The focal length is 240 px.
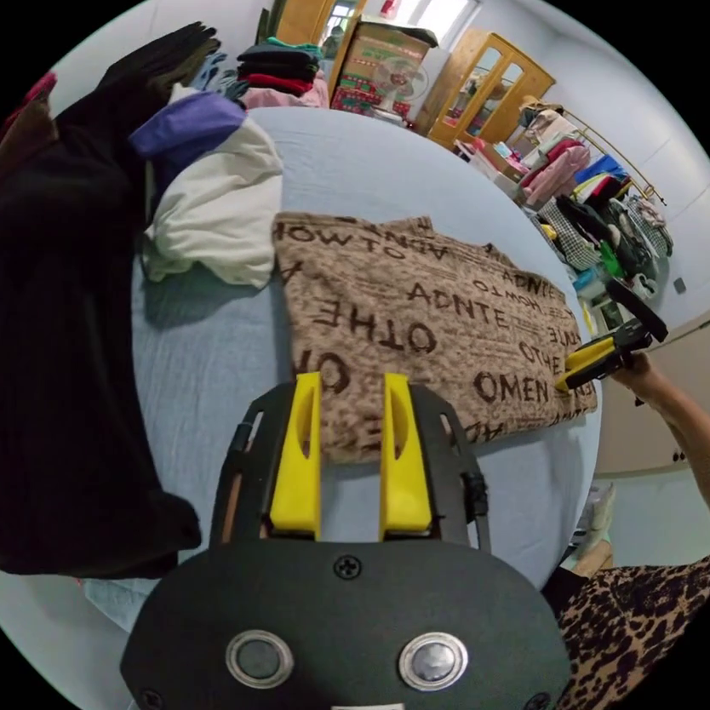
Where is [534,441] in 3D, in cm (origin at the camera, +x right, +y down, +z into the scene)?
(29.4, 13.1, 31.0)

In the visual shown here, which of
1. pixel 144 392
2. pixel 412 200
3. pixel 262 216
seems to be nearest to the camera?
pixel 144 392

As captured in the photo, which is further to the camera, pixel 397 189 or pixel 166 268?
pixel 397 189

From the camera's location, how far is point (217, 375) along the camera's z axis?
22.1 cm

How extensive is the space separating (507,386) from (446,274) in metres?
0.188

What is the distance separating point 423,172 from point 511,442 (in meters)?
0.647

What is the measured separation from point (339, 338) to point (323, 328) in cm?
1.9

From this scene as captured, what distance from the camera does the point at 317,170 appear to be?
0.396m

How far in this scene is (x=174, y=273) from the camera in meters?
0.242

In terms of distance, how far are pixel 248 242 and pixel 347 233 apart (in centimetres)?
13.4

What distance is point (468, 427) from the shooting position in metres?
0.248

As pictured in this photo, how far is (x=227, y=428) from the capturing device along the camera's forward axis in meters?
0.206

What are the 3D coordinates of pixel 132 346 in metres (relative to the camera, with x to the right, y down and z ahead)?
(-0.249, -0.017, 0.199)

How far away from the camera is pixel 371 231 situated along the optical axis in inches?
12.87

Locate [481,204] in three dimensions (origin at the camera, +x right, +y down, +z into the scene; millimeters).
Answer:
(352, -426, 552)

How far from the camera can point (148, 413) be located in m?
0.183

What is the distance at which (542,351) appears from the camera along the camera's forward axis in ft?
1.203

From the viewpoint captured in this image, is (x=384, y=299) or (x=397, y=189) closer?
(x=384, y=299)

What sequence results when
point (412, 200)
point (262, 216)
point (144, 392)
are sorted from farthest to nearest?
point (412, 200), point (262, 216), point (144, 392)

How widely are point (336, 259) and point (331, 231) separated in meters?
0.051

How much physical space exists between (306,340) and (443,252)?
0.947ft

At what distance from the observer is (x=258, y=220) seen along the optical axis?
25.9 cm
